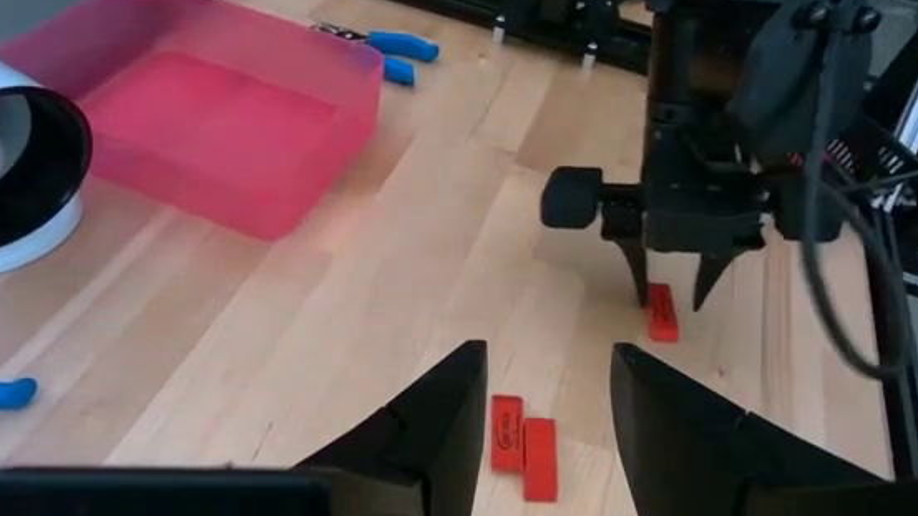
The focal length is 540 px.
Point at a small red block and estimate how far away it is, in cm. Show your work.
Location: (542, 433)
Edge pixels: (540, 418), (540, 500)
Apparent span = 500 − 418 = 82 px
Real span ≈ 4.9 cm
Depth = focal length × real span / apparent span = 540 × 4.9 / 82 = 32.3 cm
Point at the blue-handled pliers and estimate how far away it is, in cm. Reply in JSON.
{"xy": [397, 43], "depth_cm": 56.1}
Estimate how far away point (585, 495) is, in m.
0.327
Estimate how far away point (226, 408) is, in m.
0.330
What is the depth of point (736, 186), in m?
0.312
